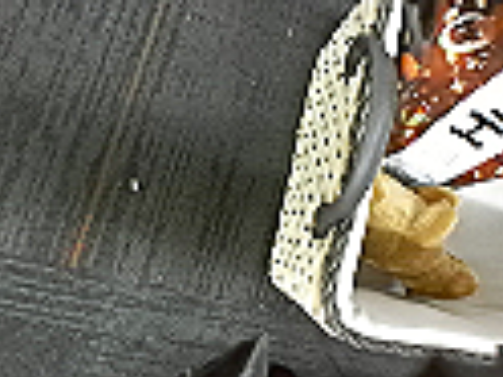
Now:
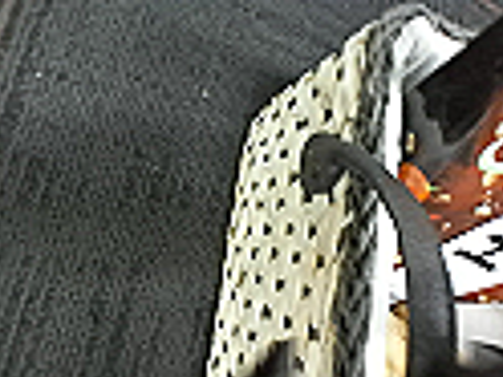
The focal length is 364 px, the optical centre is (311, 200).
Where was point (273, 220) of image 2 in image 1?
[326, 108]
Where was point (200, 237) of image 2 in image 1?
[280, 131]
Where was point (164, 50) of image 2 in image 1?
[263, 1]
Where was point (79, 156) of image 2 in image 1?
[208, 69]
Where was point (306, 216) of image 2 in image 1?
[344, 95]
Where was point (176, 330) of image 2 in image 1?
[261, 189]
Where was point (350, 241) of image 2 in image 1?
[361, 90]
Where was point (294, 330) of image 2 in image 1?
[330, 160]
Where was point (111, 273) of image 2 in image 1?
[224, 146]
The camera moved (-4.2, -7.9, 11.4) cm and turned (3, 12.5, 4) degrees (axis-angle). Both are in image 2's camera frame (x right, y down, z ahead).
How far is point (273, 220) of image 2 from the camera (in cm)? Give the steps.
Same point in image 1: (326, 108)
Lens distortion: small
With the camera's turn undone = (326, 108) rotated by (-3, -12.5, -4) degrees = (240, 129)
Parallax in y = 129 − 220 = -91 px
Pixels from centre = 129 − 200 = -71 px
Depth = (focal length × move down − pixels from centre × move ahead) / parallax = (364 × (-7.9) − (-71) × 11.4) / (-91) = (-2875.6 − (-809.4)) / (-91) = -2066.2 / (-91) = 22.7 cm
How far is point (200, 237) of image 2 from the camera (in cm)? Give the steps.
Same point in image 1: (280, 131)
Lens distortion: small
With the camera's turn undone = (280, 131) rotated by (-3, -12.5, -4) degrees = (193, 153)
Parallax in y = 153 − 237 = -84 px
Pixels from centre = 153 − 200 = -47 px
Depth = (focal length × move down − pixels from centre × move ahead) / parallax = (364 × (-7.9) − (-47) × 11.4) / (-84) = (-2875.6 − (-535.8)) / (-84) = -2339.8 / (-84) = 27.9 cm
